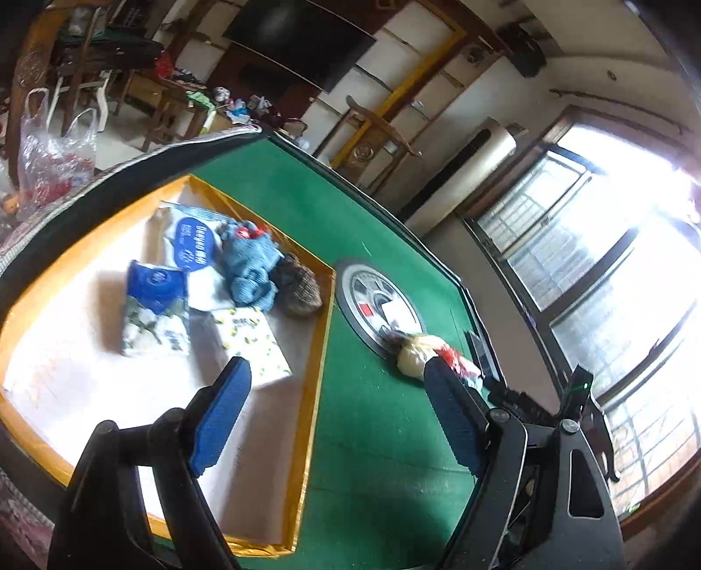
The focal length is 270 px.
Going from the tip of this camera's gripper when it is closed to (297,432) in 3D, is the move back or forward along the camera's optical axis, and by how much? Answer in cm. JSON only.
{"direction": "forward", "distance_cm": 6.4}

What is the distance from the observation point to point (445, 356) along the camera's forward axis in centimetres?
43.3

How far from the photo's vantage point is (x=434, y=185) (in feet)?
6.806

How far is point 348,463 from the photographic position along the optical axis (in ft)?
0.732

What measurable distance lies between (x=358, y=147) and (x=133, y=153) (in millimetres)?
1514

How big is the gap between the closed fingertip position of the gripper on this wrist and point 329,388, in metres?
0.160

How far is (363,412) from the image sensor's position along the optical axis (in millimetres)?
280

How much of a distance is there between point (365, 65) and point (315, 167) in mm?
1991

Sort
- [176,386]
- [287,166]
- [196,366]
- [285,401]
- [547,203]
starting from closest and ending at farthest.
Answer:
[176,386], [196,366], [285,401], [287,166], [547,203]

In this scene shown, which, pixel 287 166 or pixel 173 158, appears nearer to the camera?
pixel 173 158

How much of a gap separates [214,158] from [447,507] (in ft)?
2.161

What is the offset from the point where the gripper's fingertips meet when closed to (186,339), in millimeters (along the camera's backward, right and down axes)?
(-46, -111, 3)

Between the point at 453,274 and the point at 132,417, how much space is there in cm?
96.1

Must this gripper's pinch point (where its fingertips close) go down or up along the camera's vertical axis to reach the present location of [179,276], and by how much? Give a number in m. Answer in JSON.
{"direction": "up", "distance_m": 0.045}

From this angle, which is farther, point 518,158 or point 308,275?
point 518,158

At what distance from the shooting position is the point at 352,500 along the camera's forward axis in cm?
19.5

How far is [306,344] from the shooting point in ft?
0.922

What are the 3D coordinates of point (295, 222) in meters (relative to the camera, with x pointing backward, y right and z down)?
(-0.448, -0.071, -0.112)

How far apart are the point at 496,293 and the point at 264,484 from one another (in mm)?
1746

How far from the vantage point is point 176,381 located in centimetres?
16.8

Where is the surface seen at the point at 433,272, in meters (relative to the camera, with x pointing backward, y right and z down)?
(-0.823, 0.309, -0.053)

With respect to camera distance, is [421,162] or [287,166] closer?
[287,166]

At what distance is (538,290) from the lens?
4.747 feet

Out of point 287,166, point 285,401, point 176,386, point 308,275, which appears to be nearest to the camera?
point 176,386

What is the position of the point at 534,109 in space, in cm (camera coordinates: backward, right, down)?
(-162.5, 189.0, -171.3)

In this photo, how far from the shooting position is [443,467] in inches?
11.55

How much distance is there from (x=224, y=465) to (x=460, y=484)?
33.4cm
